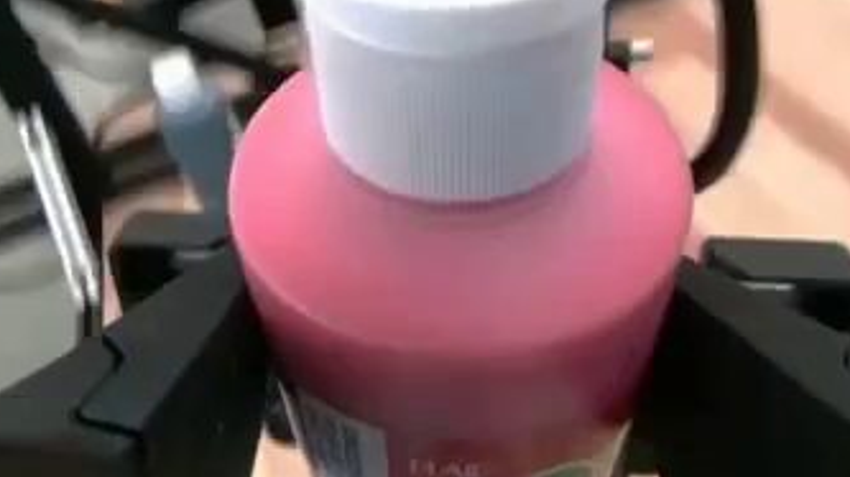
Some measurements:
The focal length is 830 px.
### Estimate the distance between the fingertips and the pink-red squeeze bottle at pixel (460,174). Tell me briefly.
39 mm in a straight line.

